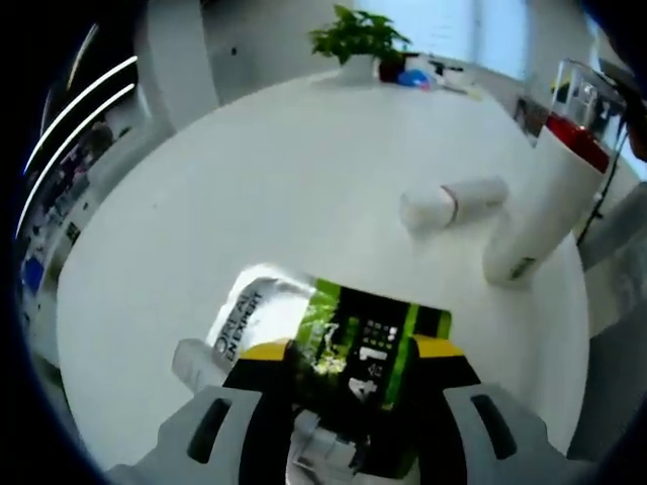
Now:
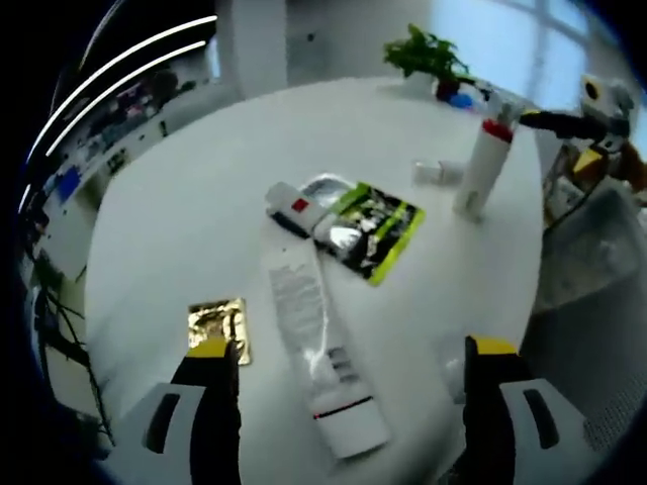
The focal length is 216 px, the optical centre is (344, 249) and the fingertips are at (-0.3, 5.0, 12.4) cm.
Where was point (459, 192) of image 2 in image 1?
[493, 247]
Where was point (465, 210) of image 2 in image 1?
[509, 281]
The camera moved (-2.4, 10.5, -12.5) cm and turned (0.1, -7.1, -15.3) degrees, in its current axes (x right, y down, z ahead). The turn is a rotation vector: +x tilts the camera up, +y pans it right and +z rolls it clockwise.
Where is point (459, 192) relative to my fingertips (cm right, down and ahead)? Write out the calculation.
Same point in image 1: (493, 247)
Lens distortion: too large to triangulate
Depth by eye ≈ 23.3 cm
Right of the camera ≈ 14.3 cm
Down from the camera ≈ -7.0 cm
From the fingertips = (right, down, depth) - fingertips = (14.3, -7.0, 23.3) - (-0.3, 5.0, 12.4) = (14.6, -12.0, 10.9) cm
Between the fingers? no
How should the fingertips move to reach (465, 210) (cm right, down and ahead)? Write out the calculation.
Same point in image 1: (509, 281)
Lens distortion: too large to triangulate
Depth by eye ≈ 23.4 cm
Right of the camera ≈ 15.0 cm
Down from the camera ≈ -4.8 cm
From the fingertips = (right, down, depth) - fingertips = (15.0, -4.8, 23.4) - (-0.3, 5.0, 12.4) = (15.3, -9.8, 11.0) cm
Between the fingers? no
